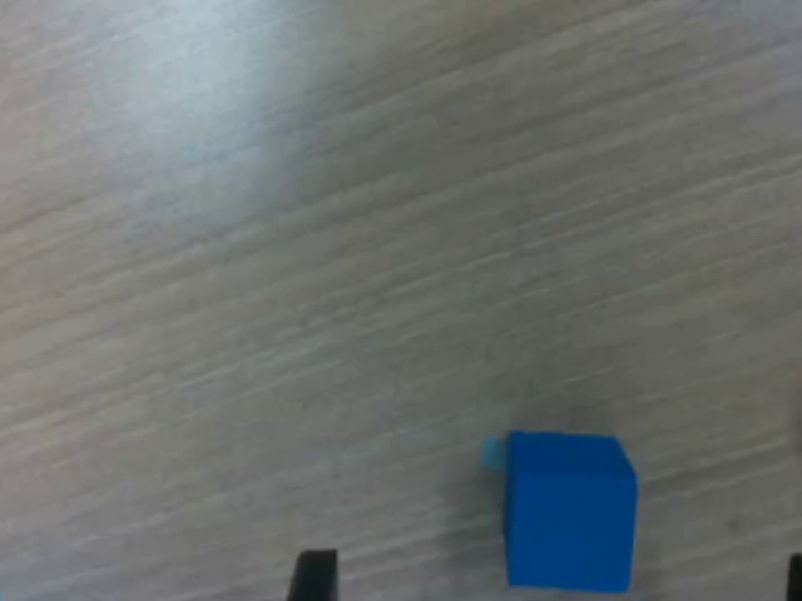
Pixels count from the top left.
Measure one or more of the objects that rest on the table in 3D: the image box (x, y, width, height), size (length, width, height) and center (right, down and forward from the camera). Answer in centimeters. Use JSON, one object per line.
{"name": "blue cube", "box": [504, 432, 134, 160], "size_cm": [2.7, 2.6, 2.6], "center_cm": [3.6, 4.6, 17.3]}

